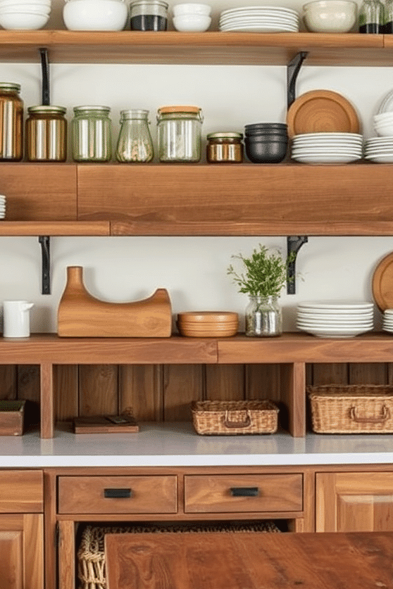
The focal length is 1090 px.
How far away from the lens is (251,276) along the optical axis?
146 inches

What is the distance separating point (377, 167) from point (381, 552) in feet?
6.50

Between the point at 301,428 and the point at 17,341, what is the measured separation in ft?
3.20

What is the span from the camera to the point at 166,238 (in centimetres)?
388

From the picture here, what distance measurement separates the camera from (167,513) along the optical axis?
3.39 m

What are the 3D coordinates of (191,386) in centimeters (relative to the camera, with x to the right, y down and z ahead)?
(-2, 33, 389)

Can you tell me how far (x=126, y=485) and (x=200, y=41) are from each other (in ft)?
4.74

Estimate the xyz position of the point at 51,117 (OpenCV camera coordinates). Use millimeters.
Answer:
(-491, -599, 3644)

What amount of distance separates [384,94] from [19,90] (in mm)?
1306

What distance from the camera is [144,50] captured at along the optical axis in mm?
3645

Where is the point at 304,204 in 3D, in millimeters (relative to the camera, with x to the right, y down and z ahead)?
(372, -311, 3748)

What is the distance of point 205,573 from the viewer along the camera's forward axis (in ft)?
6.17

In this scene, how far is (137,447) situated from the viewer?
3458 millimetres

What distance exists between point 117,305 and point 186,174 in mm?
509

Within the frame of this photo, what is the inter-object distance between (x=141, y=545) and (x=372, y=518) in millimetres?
1525

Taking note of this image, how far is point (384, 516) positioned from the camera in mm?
3429

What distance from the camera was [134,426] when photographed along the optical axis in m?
3.64

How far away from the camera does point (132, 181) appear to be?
3706mm
